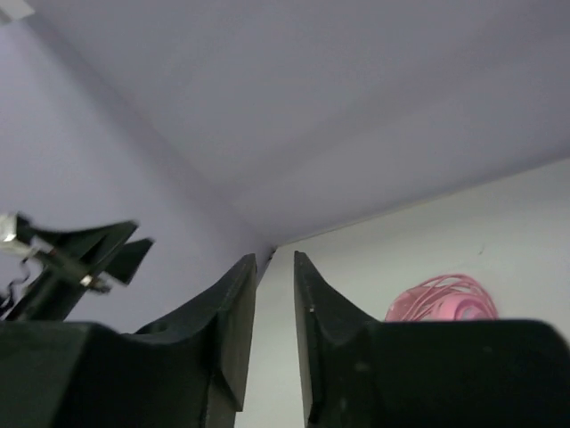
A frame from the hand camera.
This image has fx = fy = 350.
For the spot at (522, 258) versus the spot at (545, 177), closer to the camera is the spot at (522, 258).
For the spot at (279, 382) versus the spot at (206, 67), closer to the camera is the spot at (279, 382).
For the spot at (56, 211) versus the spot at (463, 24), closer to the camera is the spot at (463, 24).
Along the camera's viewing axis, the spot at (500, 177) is 28.5 inches out.
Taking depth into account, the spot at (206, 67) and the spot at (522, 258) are 29.5 inches apart.
